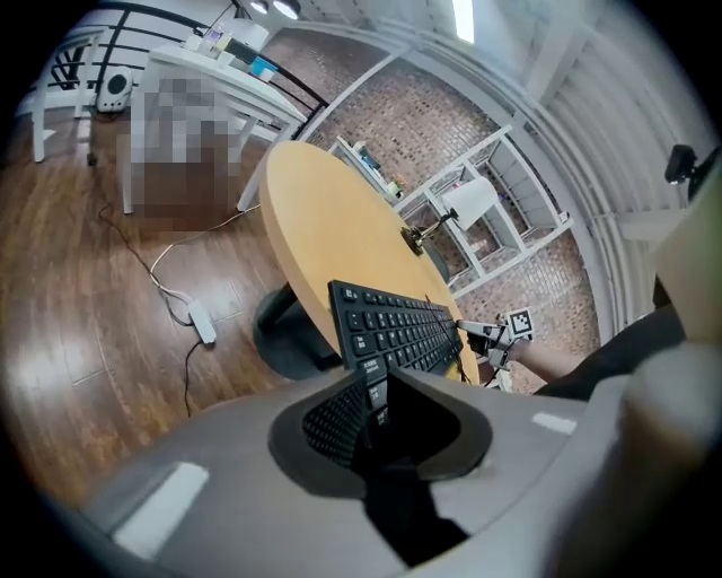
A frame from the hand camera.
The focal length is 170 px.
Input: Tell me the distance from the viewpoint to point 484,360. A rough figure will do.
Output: 194 centimetres.
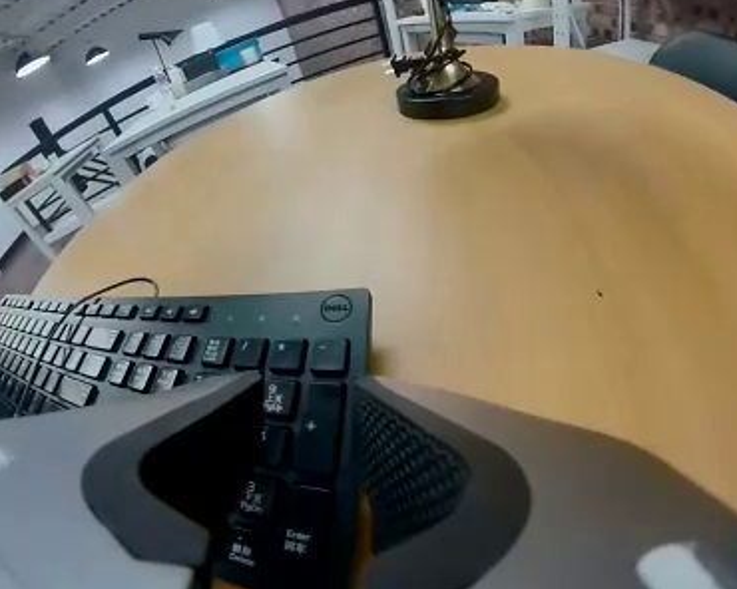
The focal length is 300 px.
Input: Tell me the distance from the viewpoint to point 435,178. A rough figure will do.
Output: 24 centimetres.
